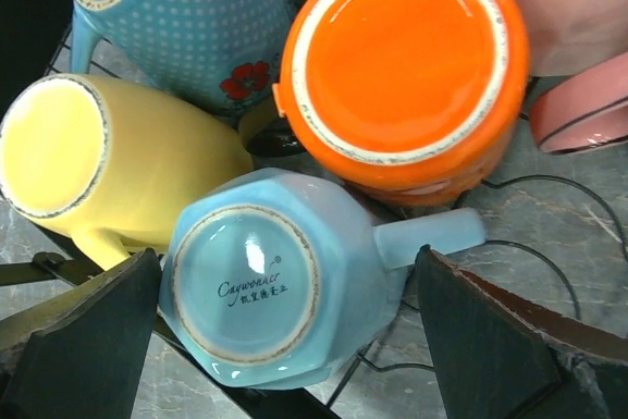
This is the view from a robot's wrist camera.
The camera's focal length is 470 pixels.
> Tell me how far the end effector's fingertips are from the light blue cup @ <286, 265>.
About 2.3 centimetres from the light blue cup @ <286, 265>.
